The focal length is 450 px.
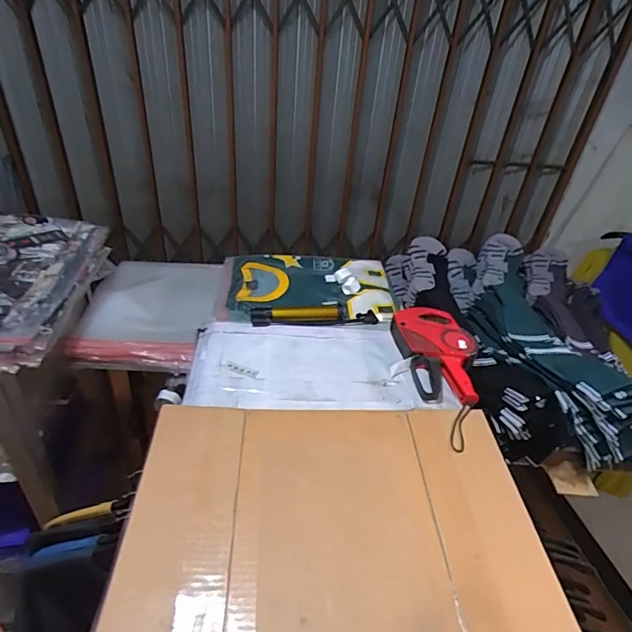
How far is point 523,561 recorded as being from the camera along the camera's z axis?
0.545 metres

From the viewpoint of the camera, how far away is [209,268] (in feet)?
4.251

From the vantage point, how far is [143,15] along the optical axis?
157.1 cm

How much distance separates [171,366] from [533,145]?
1.797 metres

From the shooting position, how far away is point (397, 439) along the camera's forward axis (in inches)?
26.78

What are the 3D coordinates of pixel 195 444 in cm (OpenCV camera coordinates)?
(-17.4, 18.6, 65.3)

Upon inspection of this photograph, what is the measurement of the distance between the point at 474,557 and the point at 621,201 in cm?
165.2

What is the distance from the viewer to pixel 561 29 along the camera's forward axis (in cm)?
171.1

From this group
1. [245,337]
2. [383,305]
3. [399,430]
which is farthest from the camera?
[383,305]

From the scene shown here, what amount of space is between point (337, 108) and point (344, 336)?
1.383 metres

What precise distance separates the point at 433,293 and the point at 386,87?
1.226 meters

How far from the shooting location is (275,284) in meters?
1.033

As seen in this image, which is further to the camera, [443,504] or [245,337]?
[245,337]

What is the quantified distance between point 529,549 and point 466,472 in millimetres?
117

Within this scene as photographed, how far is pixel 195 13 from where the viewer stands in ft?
5.799

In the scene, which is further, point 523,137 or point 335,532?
point 523,137

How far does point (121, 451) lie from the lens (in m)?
1.215

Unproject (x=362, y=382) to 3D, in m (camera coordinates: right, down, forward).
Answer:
(0.082, 0.117, 0.795)

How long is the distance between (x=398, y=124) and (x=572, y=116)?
710 millimetres

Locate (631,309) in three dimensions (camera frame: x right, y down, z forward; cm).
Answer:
(89.0, -1.8, 127.7)

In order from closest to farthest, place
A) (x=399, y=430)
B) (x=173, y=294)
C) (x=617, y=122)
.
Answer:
(x=399, y=430)
(x=173, y=294)
(x=617, y=122)

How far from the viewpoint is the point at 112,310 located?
104.2 centimetres

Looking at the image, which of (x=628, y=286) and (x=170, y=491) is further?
(x=628, y=286)
